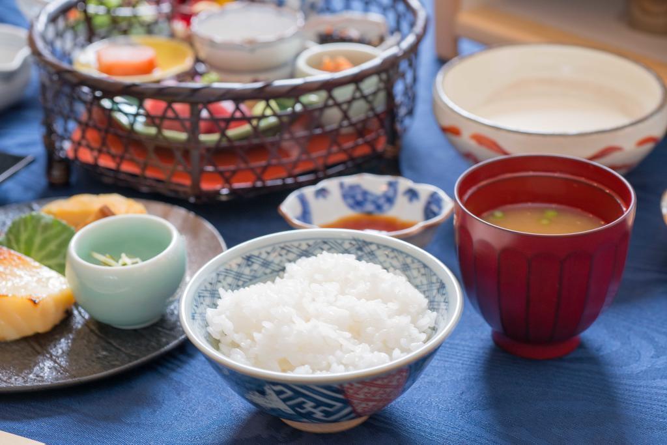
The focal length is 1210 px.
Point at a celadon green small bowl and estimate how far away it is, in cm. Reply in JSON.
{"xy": [126, 281], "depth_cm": 58.5}
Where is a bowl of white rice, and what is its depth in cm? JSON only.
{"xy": [322, 321], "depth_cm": 53.0}
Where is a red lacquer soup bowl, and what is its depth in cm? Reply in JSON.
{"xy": [542, 265], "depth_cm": 54.3}
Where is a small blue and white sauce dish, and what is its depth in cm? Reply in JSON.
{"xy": [370, 206], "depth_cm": 68.4}
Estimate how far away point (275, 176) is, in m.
0.716
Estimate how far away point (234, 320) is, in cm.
53.5
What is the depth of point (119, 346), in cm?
59.6
